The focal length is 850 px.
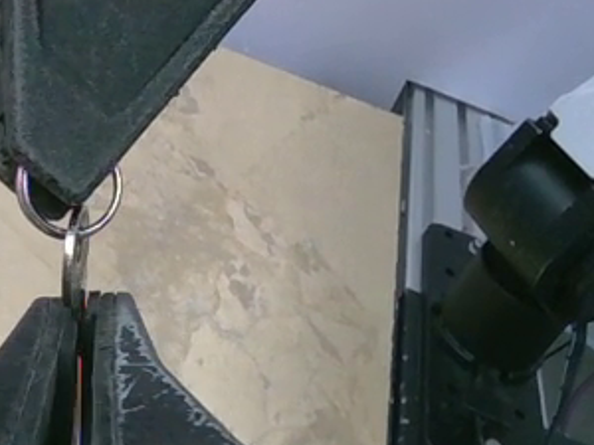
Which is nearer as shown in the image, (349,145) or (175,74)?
(175,74)

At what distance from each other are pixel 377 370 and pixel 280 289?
7.4cm

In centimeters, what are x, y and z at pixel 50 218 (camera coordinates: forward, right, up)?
(11.3, -3.4, 0.0)

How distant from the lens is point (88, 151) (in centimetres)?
11.0

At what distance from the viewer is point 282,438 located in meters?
0.454

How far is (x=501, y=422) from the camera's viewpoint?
509 millimetres

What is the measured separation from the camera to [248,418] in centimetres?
45.5

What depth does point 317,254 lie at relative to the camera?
574 millimetres

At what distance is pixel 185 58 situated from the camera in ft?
0.388

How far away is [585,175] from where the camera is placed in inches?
17.61

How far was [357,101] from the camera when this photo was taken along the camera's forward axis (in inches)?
29.36

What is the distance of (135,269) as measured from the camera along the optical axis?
49.8 centimetres

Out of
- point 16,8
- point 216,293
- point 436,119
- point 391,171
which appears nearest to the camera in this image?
point 16,8

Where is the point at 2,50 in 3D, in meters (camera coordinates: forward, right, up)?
(0.109, -0.040, 0.023)

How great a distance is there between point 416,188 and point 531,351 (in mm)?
184

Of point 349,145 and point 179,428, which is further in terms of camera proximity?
point 349,145

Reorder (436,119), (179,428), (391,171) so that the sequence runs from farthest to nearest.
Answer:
1. (436,119)
2. (391,171)
3. (179,428)

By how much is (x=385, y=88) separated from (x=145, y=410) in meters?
0.718

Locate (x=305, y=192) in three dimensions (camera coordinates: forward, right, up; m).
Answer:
(0.619, 0.004, 0.022)

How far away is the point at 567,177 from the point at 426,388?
142 millimetres

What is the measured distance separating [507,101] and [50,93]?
2.353 ft

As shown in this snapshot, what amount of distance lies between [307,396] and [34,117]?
393 millimetres

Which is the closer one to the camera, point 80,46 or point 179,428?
point 179,428
